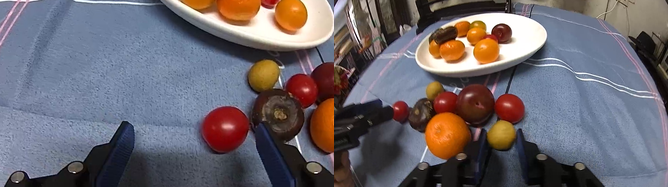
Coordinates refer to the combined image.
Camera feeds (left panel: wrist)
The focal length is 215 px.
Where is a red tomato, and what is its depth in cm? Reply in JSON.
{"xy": [224, 128], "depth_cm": 12.6}
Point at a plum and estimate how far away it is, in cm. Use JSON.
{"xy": [330, 81], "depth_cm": 16.0}
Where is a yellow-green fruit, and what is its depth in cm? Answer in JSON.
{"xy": [263, 74], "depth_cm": 16.3}
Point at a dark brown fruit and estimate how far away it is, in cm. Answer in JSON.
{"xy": [278, 114], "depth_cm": 14.4}
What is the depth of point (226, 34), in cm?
16.9
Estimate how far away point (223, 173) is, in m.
0.129
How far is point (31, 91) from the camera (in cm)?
12.9
